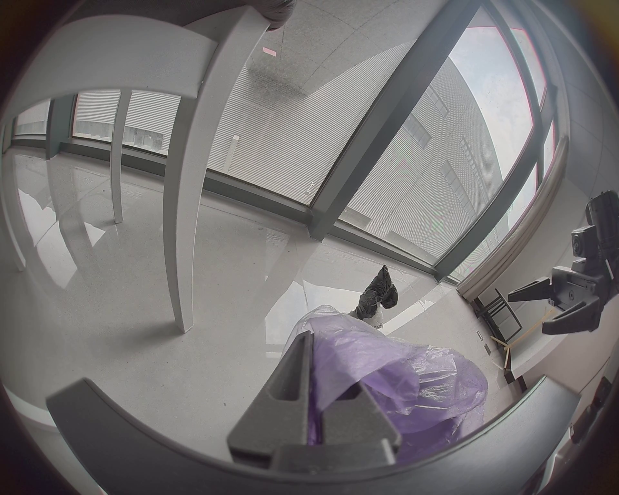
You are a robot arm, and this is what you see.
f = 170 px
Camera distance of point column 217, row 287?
About 14.0 in
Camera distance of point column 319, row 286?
About 21.1 in
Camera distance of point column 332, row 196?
About 25.7 in
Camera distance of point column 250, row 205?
About 26.4 in
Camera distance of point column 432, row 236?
About 43.5 in
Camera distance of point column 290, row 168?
About 26.3 in
